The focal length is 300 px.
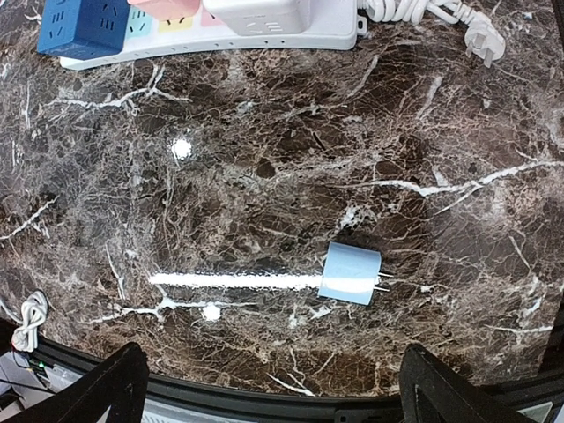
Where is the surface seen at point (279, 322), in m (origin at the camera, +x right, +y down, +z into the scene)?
(0.006, 0.104, 0.273)

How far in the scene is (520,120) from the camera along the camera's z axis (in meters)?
0.185

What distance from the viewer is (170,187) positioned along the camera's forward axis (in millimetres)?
272

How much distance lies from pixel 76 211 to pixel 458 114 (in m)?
0.408

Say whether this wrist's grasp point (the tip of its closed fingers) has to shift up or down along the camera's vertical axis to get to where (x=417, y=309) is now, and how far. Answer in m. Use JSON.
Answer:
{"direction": "down", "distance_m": 0.035}

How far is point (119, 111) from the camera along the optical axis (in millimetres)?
270

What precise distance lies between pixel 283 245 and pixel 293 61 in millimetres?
154

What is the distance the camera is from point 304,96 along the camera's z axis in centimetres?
22.7

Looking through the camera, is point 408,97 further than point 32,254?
No

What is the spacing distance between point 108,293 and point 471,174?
0.402 m

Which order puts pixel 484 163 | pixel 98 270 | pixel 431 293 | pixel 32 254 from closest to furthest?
1. pixel 484 163
2. pixel 431 293
3. pixel 98 270
4. pixel 32 254

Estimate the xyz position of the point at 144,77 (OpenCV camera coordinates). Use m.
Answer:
(-0.125, -0.131, 0.256)

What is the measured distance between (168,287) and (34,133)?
0.926 ft

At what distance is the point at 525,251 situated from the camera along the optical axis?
0.669 feet

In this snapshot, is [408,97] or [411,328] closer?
[408,97]

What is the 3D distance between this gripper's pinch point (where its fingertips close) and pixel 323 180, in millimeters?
168

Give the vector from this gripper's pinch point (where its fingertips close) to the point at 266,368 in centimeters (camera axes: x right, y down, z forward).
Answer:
(-0.8, 11.3, 19.6)

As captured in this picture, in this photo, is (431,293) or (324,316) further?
(324,316)

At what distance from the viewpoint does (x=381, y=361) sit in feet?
0.844

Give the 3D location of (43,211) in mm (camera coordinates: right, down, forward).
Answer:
(-314, 0, 331)

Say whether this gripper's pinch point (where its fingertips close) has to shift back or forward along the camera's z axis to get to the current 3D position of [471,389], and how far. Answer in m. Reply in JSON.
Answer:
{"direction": "back", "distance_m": 0.034}

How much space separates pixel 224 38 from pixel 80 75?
0.198m

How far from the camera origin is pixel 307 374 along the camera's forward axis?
0.279 metres

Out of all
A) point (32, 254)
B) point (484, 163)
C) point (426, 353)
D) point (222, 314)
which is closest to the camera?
point (426, 353)

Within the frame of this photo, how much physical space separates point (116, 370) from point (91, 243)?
298 mm

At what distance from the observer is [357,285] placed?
220 millimetres

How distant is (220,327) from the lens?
291 mm
